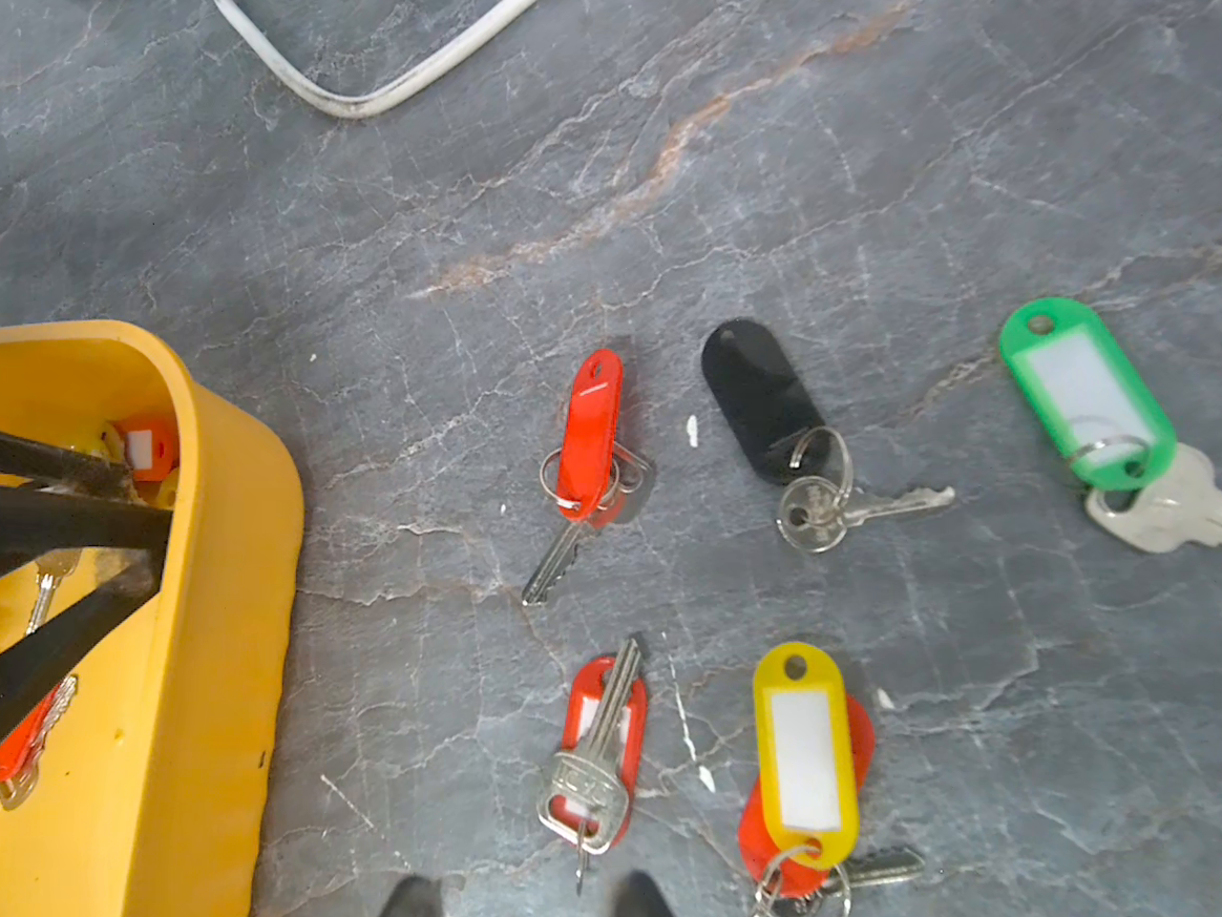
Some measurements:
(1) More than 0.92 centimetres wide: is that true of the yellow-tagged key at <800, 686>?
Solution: yep
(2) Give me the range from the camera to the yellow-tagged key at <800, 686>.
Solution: about 17.8 centimetres
